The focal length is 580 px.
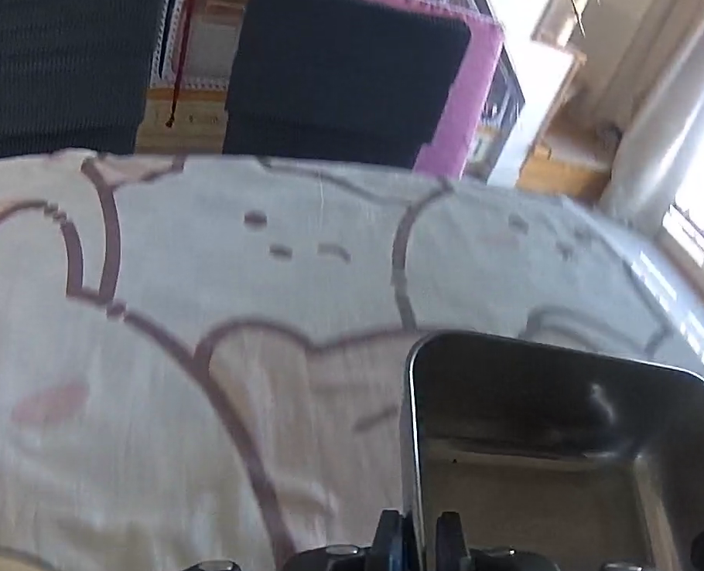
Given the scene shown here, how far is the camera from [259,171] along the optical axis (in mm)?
542

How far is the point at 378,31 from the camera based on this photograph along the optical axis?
0.910 meters

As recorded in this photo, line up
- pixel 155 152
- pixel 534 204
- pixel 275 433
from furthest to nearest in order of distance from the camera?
pixel 155 152 > pixel 534 204 > pixel 275 433

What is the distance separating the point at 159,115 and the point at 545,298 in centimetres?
175.3

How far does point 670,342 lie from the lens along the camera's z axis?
1.667 feet

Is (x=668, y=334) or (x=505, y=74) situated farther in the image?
(x=505, y=74)

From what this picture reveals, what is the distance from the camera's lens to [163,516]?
26.2 centimetres

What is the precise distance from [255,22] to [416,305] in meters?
0.659

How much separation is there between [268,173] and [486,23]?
155.2 cm

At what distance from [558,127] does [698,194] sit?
2.604ft

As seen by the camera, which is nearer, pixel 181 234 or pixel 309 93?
pixel 181 234

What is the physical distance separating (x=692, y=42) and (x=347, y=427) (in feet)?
9.020

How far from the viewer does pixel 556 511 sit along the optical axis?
188mm

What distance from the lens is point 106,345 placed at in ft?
1.114

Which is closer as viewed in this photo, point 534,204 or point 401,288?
point 401,288

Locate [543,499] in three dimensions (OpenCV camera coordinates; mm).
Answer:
(69, 77, 192)

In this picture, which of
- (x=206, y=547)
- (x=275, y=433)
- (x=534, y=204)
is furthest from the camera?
(x=534, y=204)

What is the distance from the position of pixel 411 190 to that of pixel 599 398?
0.415 m

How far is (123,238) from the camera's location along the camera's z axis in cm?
42.1

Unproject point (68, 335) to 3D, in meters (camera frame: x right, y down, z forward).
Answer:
(-0.181, 0.025, 0.337)

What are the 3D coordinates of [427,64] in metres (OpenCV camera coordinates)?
(0.120, -0.391, 0.957)

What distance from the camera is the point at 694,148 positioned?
8.030 feet

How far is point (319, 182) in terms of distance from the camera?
1.806 ft
